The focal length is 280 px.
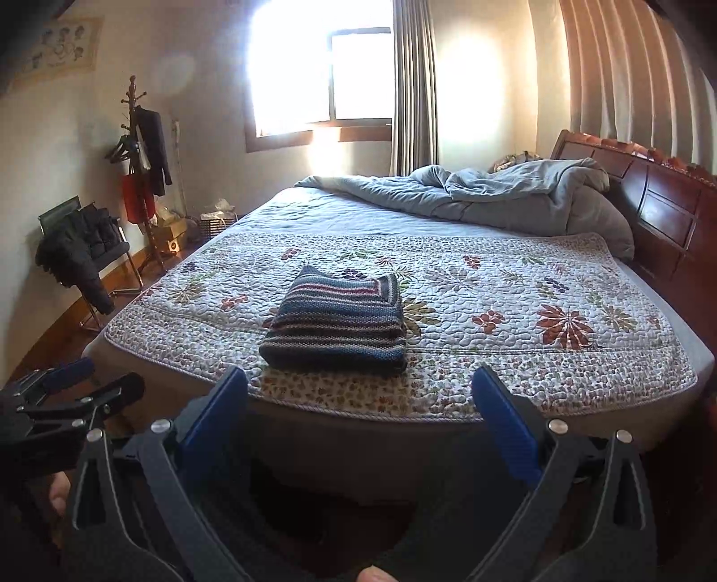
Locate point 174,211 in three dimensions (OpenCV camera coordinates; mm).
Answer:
(-1976, -898, 2324)

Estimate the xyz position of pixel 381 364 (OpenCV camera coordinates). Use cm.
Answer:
(3.2, 10.5, 40.6)

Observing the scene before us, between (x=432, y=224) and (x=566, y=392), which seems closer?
(x=566, y=392)

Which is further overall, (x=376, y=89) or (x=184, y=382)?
(x=376, y=89)

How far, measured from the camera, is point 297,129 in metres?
2.084

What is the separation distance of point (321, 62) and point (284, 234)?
6.385 ft

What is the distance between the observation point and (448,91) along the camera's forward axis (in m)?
1.662

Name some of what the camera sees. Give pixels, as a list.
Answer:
- coat stand (134, 142)
- dark jacket (81, 251)

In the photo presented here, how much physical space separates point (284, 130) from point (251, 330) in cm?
227.0

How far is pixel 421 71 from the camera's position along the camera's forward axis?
154.9 cm

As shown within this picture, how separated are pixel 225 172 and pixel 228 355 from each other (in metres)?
2.476

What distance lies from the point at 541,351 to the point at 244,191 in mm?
2666

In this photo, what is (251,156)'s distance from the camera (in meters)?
2.190

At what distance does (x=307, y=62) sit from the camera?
5.773 ft

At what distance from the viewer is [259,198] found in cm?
238.6

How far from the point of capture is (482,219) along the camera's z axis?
3.675 feet

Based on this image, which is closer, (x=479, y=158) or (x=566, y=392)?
(x=566, y=392)

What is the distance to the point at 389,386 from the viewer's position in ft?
1.349
